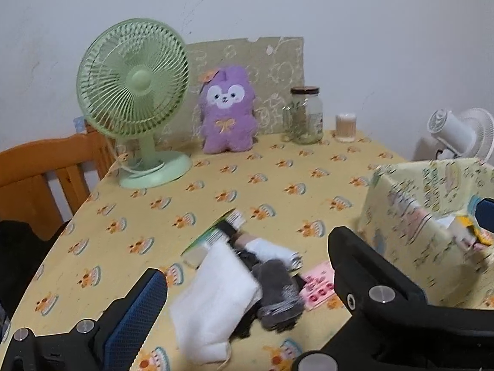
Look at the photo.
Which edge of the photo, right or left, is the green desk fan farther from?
right

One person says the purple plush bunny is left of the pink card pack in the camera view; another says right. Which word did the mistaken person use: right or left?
right

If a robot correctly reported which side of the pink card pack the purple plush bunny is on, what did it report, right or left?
left

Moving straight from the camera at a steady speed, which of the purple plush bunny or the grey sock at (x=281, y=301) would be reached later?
the purple plush bunny

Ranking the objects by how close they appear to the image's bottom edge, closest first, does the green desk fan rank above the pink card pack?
no

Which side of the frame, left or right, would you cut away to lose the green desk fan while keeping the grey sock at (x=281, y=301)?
left

